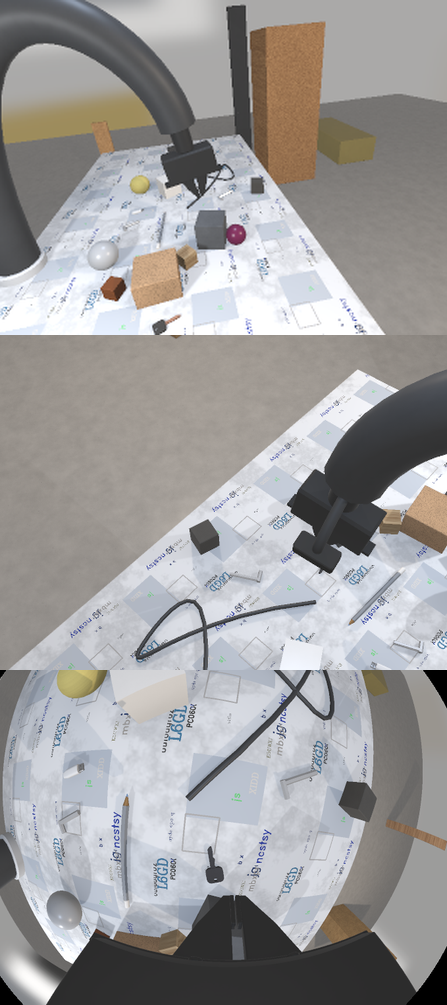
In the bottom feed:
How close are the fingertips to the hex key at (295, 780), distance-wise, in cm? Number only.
12.4
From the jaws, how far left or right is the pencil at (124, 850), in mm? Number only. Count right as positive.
-105
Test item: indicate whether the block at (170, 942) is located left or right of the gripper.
left
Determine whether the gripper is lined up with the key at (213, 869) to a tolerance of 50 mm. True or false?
true
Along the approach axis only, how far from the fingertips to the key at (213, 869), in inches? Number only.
2.3
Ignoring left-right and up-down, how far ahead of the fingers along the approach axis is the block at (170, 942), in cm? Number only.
3.5
